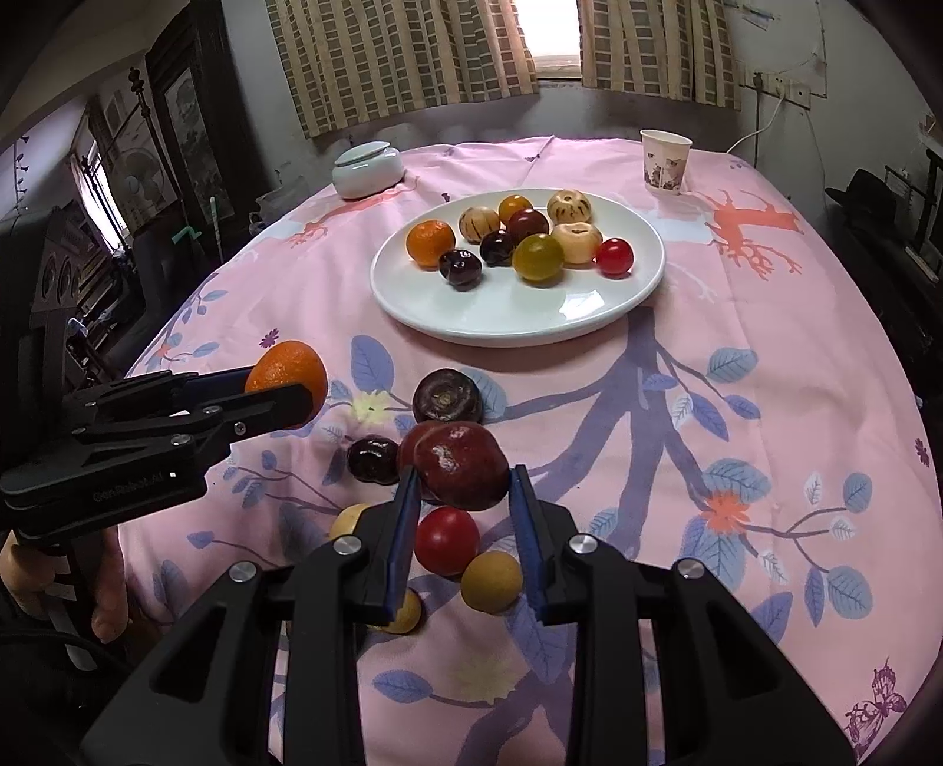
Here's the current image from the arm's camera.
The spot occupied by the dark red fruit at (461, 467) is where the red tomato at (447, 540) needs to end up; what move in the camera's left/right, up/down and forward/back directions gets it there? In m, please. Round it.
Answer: right by 0.01 meters, up by 0.04 meters, back by 0.04 meters
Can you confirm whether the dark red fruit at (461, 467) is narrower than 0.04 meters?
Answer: yes
